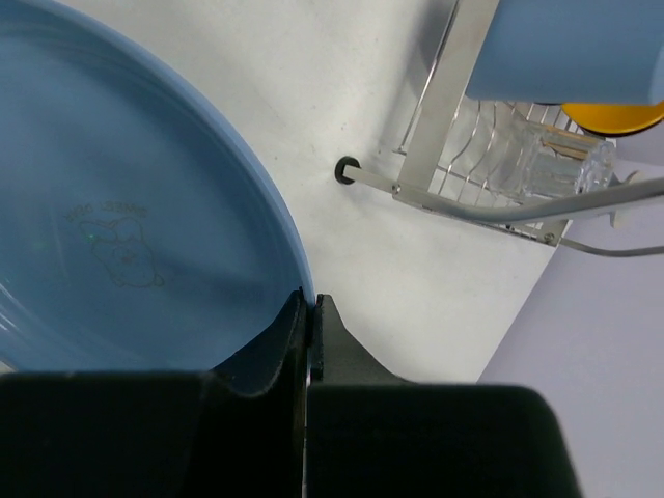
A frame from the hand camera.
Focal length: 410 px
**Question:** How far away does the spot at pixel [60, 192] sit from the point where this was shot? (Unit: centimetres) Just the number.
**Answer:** 14.0

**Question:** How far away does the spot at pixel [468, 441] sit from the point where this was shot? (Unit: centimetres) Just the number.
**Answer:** 3.0

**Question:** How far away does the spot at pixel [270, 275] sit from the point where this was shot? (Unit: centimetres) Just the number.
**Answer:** 15.7

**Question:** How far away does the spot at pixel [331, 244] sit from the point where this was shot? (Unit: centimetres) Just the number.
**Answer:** 37.1

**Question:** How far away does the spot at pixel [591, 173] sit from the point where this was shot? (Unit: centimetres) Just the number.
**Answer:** 37.0

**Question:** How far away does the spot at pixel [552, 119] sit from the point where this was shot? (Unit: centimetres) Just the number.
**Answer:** 47.2

